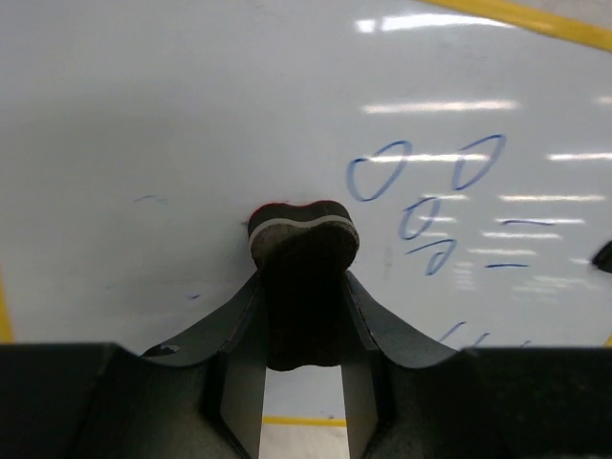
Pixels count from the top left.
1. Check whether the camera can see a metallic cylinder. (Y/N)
N
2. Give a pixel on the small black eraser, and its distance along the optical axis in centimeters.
(x=303, y=244), 13.5 centimeters
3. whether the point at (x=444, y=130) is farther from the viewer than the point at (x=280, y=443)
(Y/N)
N
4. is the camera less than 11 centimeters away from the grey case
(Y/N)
I can't spot any grey case.
